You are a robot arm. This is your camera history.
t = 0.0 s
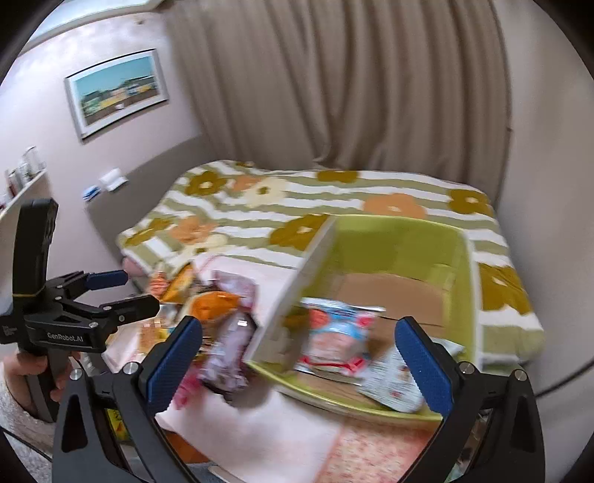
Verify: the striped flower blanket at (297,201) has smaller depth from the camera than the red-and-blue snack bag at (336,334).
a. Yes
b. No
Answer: b
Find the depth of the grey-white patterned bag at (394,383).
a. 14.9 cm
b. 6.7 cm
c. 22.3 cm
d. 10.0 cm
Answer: c
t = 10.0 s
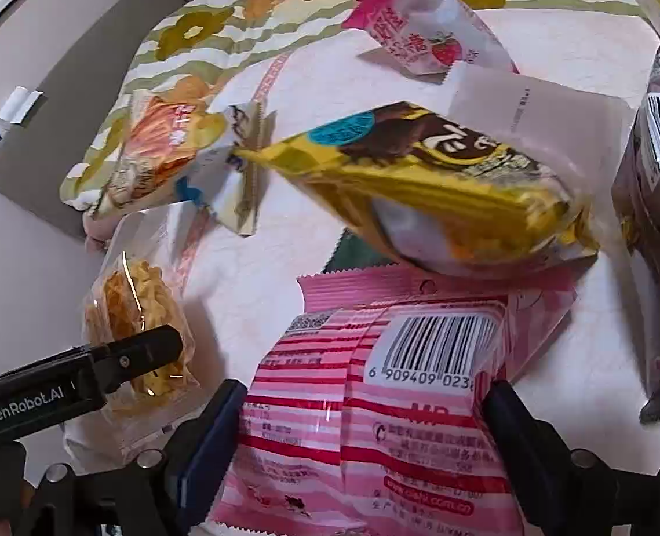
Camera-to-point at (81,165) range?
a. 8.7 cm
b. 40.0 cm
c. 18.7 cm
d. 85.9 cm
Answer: d
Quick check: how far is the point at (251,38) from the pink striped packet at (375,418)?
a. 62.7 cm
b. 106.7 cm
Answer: b
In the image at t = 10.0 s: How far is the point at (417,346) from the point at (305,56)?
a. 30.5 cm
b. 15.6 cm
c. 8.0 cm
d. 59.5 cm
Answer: a
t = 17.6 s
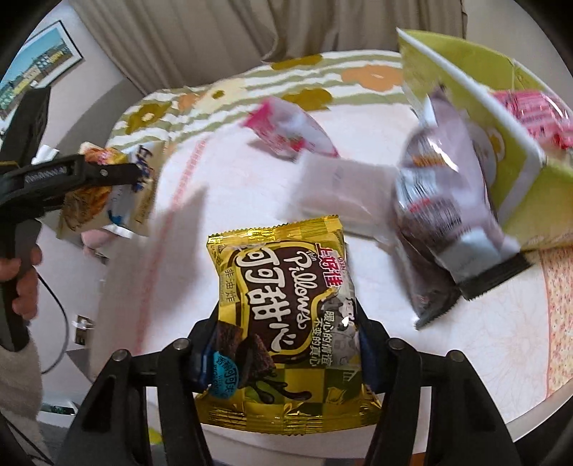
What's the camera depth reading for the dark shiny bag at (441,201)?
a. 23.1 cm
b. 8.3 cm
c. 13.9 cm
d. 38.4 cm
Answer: b
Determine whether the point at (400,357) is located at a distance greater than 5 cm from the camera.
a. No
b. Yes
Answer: b
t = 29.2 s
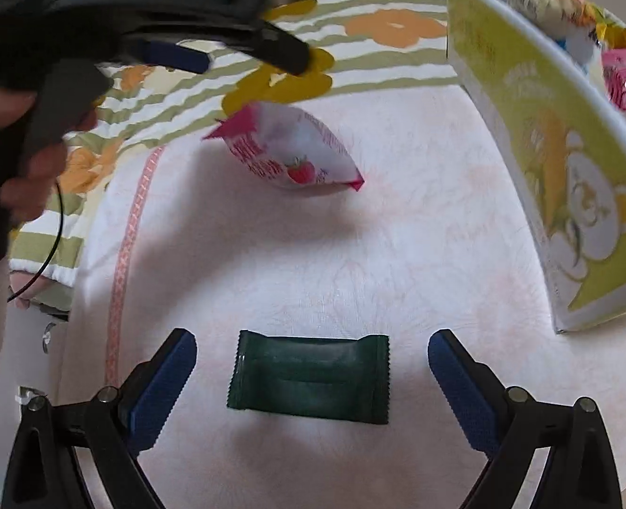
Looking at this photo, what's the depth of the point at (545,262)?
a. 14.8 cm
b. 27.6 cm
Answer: a
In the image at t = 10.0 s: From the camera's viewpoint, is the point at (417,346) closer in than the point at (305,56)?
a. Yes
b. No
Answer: a
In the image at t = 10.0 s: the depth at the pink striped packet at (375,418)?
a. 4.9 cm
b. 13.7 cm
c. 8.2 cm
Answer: c
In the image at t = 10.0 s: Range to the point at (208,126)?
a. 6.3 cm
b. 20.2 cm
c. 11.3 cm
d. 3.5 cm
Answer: b
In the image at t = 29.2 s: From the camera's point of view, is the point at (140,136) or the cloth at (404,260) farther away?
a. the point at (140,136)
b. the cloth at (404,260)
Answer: a
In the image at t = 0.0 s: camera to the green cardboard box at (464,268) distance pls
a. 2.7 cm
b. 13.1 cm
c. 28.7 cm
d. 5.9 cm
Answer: c
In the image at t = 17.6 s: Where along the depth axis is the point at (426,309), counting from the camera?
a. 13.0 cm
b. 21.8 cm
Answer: a
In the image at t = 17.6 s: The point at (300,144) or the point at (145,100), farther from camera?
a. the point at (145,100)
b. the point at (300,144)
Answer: a
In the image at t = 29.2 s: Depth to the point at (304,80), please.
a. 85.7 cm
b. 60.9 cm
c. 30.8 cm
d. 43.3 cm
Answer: b
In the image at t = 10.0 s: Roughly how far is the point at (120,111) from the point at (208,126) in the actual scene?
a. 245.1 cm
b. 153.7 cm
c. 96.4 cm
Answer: c
